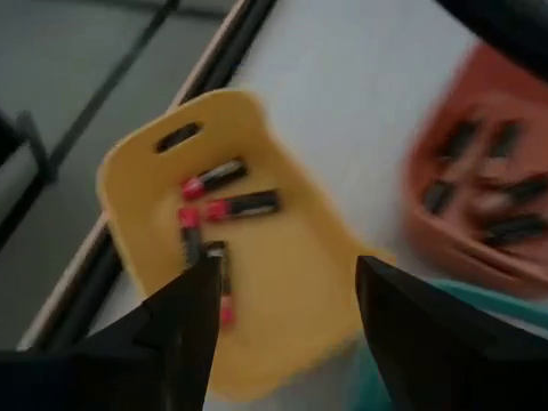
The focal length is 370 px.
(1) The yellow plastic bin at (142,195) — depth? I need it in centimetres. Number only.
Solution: 22.7
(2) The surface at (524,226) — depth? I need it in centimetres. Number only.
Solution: 20.7
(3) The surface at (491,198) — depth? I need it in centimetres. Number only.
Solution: 21.7
